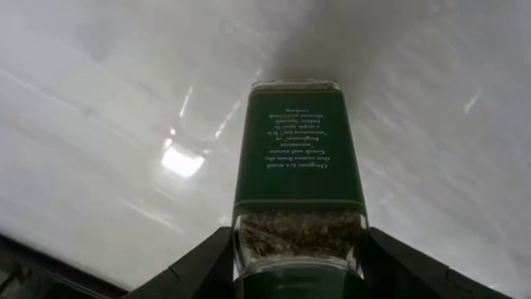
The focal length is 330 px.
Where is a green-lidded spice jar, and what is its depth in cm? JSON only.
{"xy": [298, 205], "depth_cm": 9.8}
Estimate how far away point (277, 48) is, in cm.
14.9
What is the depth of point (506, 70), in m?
0.133
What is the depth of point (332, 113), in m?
0.126
